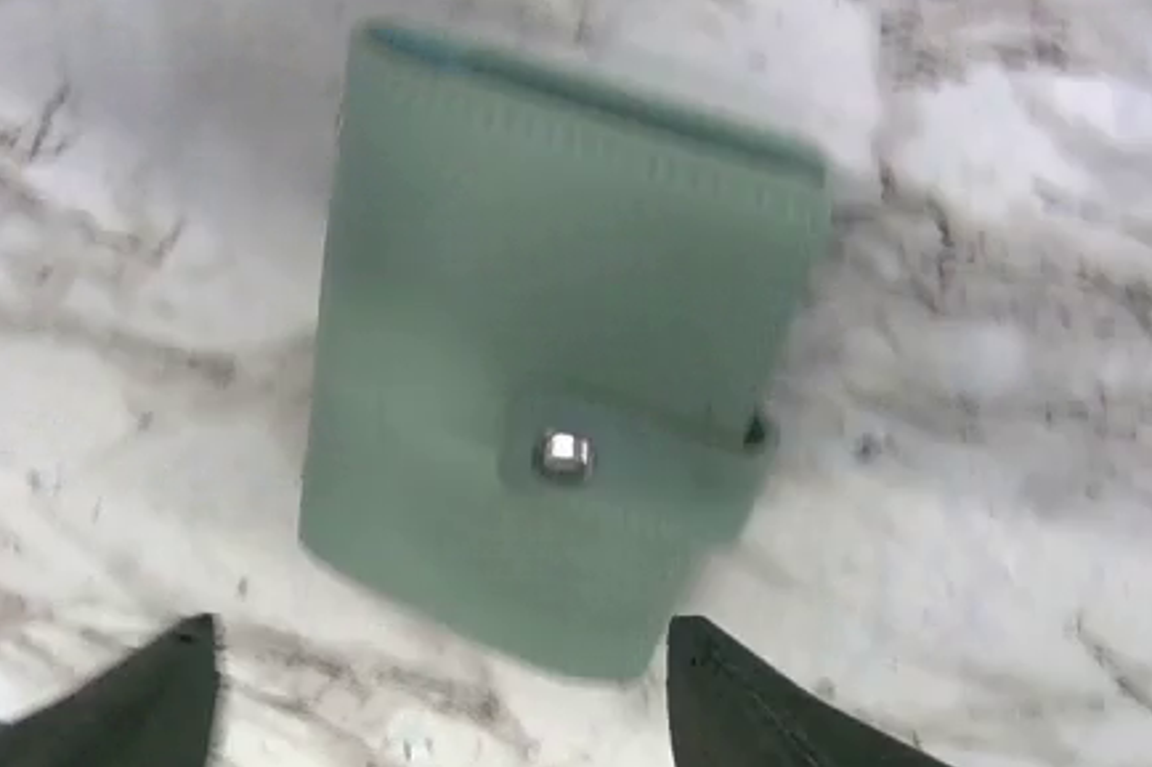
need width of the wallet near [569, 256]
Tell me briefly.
The wallet near [569, 256]: about 0.078m.
